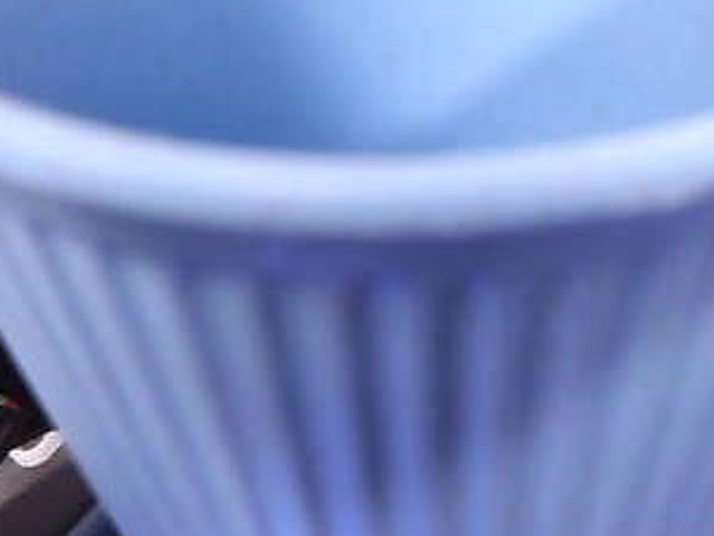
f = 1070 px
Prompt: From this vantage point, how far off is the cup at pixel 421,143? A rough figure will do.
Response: 12 cm.

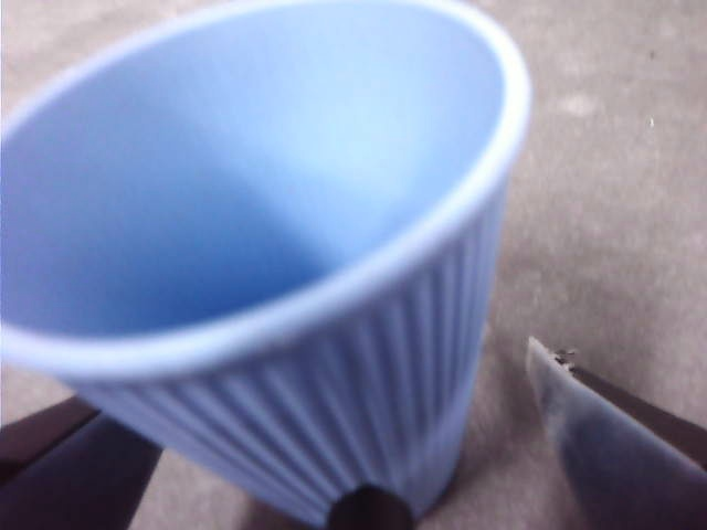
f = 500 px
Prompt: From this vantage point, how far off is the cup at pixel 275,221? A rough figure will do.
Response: 13 cm.

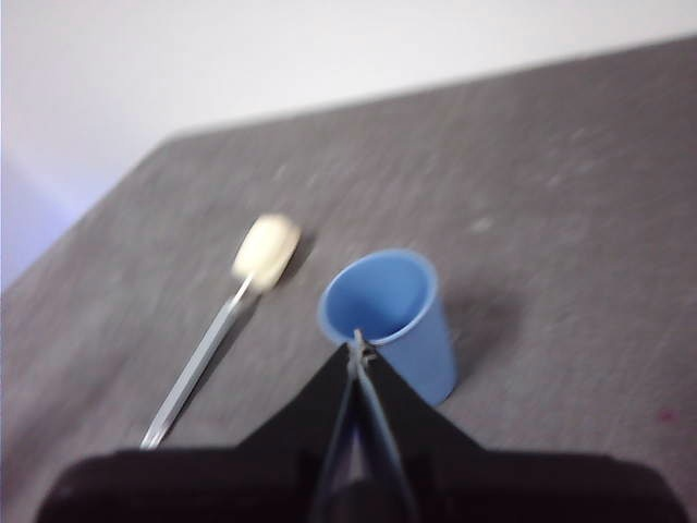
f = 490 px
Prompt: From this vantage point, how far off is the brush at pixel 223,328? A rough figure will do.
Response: 53 cm.

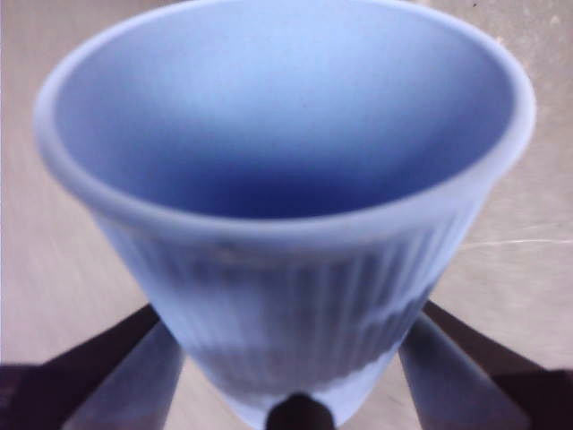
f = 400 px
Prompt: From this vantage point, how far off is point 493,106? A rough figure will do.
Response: 8 cm.

